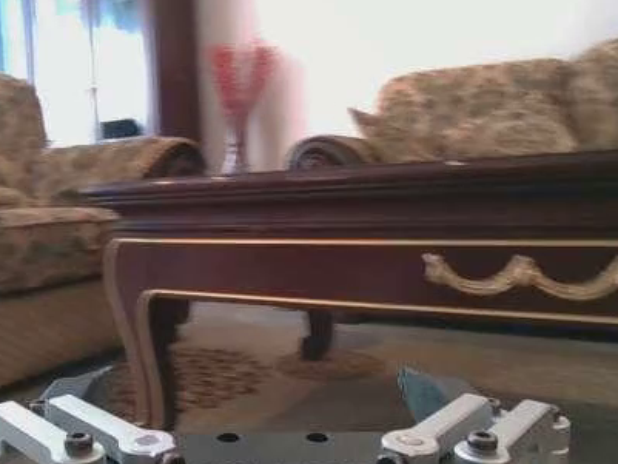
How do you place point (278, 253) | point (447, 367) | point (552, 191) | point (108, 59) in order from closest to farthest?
1. point (552, 191)
2. point (278, 253)
3. point (447, 367)
4. point (108, 59)

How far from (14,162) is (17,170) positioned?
0.036 metres

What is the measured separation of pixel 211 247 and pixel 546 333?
51.29 inches

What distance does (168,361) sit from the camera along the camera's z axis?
1.099 meters

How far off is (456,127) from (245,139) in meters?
1.193

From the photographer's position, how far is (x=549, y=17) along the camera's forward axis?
2669 mm

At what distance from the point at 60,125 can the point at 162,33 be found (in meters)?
0.849

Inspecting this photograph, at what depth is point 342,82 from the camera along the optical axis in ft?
10.116

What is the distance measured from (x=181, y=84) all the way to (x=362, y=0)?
105.0 cm

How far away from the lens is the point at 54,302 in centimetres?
148.0

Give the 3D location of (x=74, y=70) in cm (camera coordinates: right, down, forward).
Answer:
(-138.1, -95.9, 342.6)

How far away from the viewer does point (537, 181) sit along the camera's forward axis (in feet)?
2.470

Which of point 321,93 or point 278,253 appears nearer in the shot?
point 278,253

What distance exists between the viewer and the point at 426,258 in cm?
83.8

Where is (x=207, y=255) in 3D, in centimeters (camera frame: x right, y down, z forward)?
(-17.1, 3.9, 99.7)

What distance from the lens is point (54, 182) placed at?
1944mm

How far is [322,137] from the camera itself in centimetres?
216.4

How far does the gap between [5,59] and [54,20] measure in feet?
1.553

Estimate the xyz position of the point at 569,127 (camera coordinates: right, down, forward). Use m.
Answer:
(0.948, -0.385, 2.366)

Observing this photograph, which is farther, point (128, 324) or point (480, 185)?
point (128, 324)

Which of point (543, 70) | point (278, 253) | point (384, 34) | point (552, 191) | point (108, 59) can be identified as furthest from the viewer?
point (108, 59)

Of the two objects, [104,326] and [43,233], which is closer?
[43,233]

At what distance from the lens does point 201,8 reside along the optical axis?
134.55 inches
